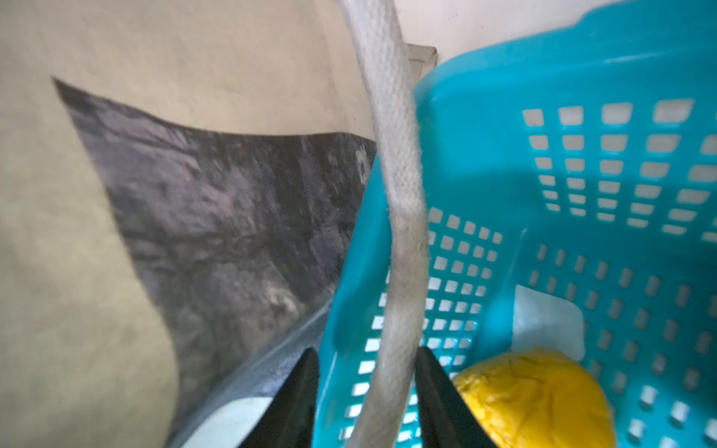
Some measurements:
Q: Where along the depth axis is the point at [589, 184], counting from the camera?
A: 10.4 cm
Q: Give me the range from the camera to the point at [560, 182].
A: 11.1 cm
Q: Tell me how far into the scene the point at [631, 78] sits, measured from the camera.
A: 6.2 cm
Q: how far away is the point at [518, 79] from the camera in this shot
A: 7.8 cm
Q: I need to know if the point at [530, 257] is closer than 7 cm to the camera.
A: No
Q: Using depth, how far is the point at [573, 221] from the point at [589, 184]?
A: 3.7 cm
